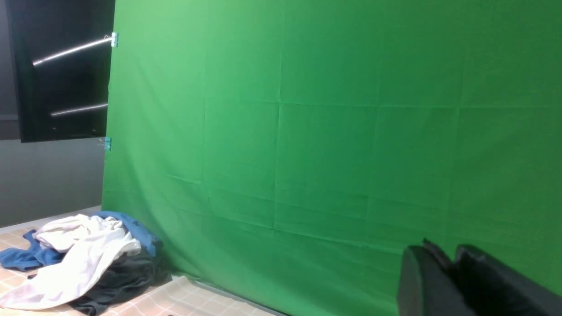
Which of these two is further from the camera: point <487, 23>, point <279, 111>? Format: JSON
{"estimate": "point <279, 111>"}

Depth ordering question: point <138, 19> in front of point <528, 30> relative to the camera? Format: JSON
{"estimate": false}

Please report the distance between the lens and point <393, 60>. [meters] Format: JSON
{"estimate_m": 0.631}

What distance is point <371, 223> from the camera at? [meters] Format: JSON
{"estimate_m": 0.667}

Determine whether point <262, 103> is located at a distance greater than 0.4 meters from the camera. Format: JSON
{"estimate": true}

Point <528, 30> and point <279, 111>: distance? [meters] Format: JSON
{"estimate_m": 0.377}

